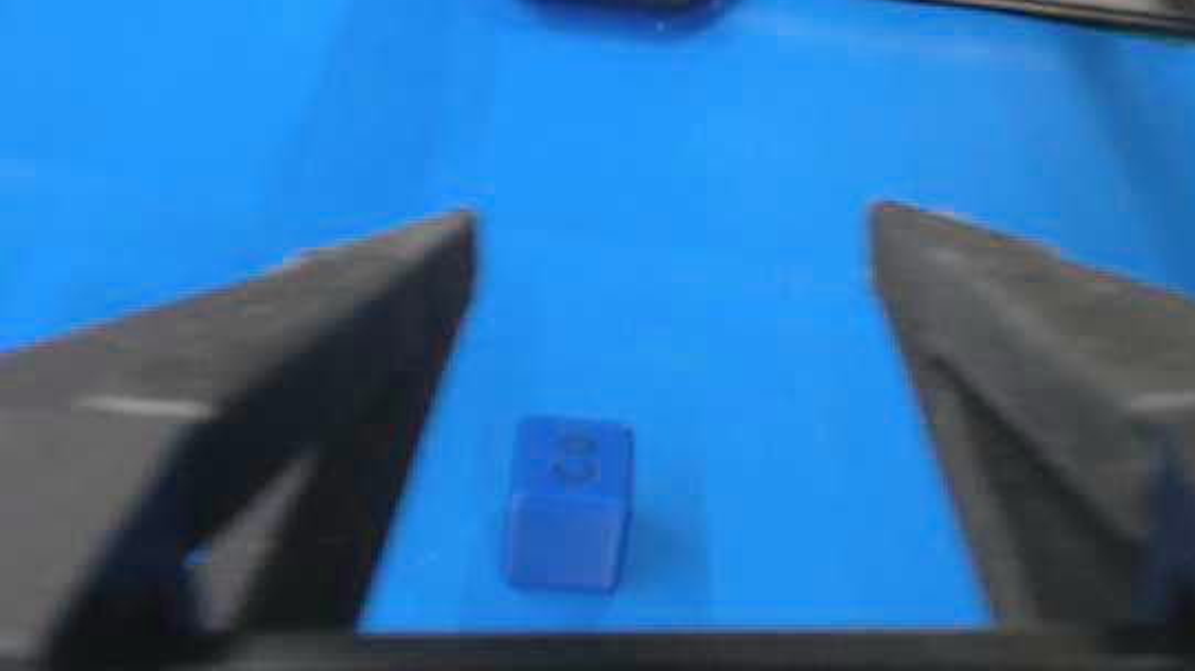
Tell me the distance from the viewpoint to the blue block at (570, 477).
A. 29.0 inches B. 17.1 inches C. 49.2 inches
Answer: B
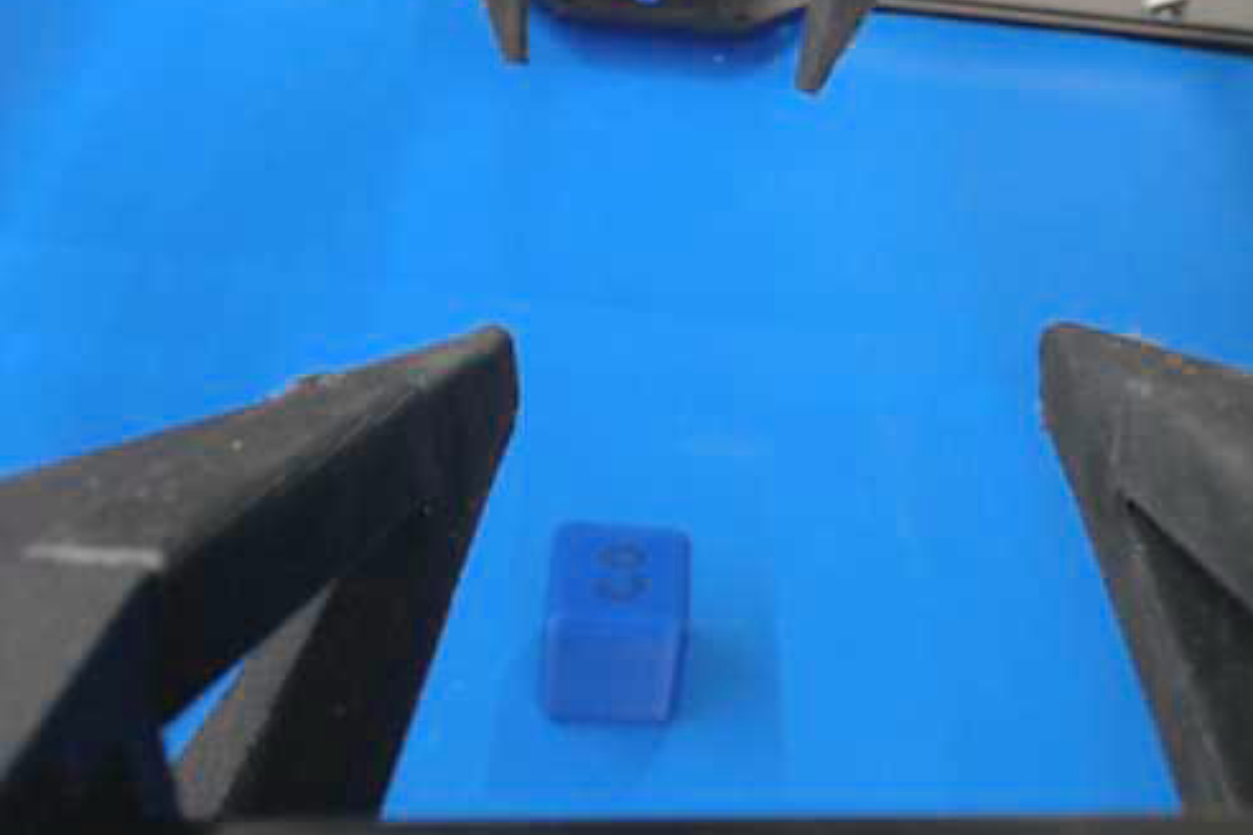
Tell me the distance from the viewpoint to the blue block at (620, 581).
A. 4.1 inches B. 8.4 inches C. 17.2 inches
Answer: C
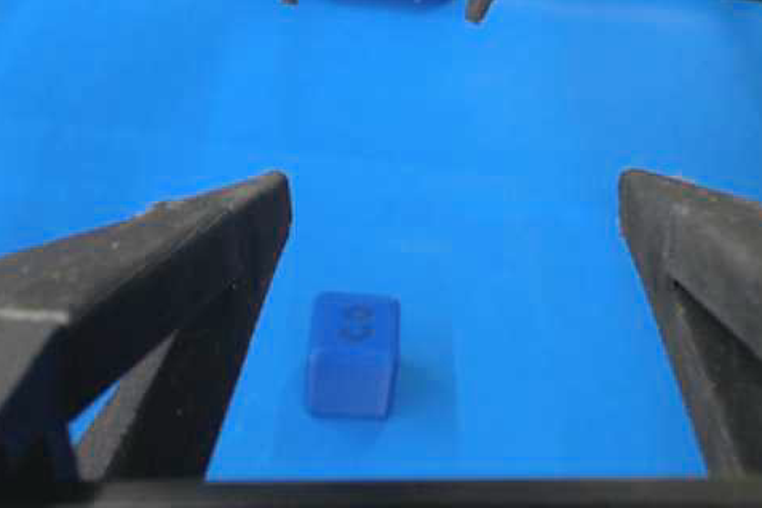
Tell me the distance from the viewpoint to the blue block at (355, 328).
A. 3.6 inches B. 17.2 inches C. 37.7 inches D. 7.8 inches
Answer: B
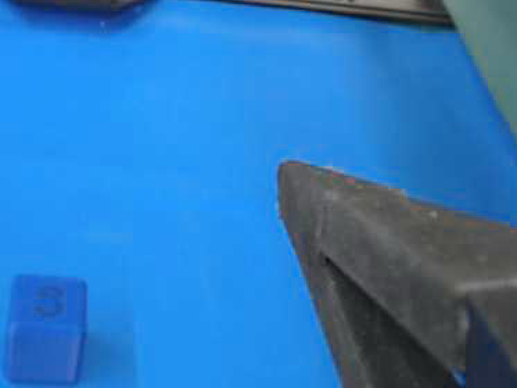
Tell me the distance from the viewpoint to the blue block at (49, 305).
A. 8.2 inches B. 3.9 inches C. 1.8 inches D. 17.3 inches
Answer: D
